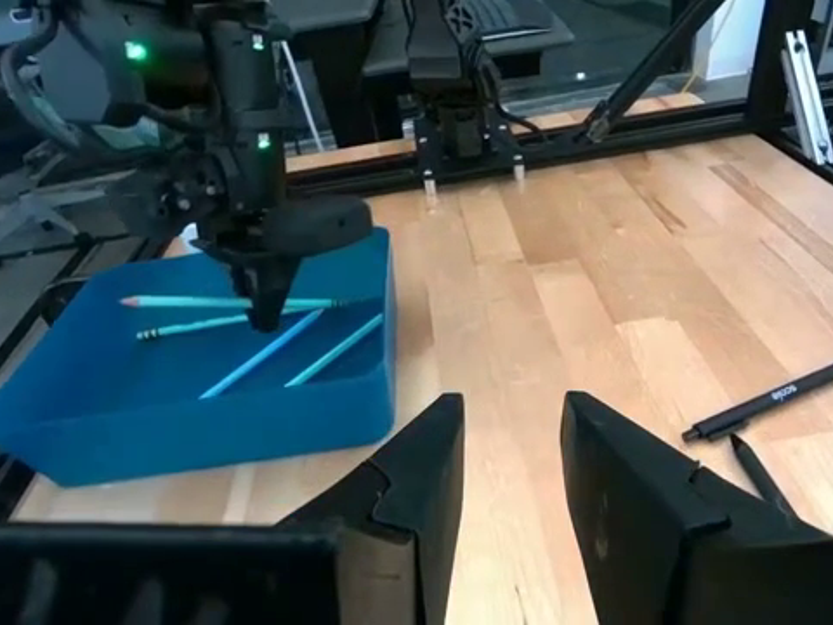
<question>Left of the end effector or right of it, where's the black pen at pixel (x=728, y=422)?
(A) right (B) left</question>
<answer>A</answer>
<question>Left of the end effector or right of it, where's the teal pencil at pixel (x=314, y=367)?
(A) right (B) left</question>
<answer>B</answer>
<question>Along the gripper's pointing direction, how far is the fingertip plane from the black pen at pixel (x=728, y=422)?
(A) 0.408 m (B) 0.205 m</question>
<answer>B</answer>
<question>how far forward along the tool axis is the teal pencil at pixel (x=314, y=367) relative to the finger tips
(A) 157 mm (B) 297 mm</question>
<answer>B</answer>
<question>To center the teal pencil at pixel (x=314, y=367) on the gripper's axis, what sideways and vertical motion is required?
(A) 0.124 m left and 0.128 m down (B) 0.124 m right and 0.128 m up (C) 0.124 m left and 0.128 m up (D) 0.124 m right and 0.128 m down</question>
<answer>A</answer>
